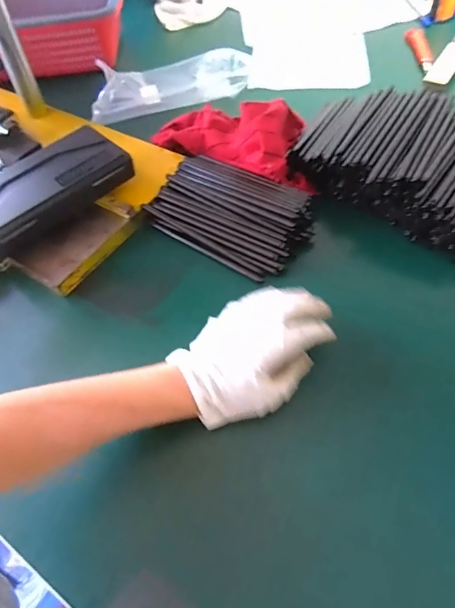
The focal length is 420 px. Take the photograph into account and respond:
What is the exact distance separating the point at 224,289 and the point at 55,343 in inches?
7.42

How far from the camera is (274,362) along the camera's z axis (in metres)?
0.349

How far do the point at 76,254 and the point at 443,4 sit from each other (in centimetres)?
72.7

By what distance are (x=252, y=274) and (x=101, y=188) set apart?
0.209 metres

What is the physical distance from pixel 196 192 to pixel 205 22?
0.515 m

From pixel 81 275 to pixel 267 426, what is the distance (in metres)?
0.266

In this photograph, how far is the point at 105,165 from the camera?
487 millimetres

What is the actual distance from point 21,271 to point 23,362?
11.7 centimetres

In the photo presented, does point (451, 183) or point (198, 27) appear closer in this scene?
point (451, 183)

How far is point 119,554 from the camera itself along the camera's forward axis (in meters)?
0.318

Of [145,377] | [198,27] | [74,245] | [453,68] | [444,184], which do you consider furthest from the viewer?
[198,27]

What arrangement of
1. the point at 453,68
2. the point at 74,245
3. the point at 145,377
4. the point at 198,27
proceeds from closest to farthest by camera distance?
the point at 145,377
the point at 74,245
the point at 453,68
the point at 198,27

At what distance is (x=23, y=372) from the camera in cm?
42.5

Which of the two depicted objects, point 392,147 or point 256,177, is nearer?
point 392,147

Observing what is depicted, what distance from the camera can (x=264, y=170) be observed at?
49.4cm

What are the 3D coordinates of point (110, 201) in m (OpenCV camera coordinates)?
(-0.142, -0.124, 0.505)

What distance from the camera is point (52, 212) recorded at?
1.543 feet

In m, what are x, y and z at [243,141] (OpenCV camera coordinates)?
(0.019, -0.200, 0.512)

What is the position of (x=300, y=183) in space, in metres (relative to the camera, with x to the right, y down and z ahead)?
(0.090, -0.149, 0.514)

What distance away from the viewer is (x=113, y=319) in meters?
0.453

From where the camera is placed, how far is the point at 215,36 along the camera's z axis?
80.8 cm

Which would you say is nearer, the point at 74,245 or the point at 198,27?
the point at 74,245

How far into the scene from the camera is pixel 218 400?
342 mm
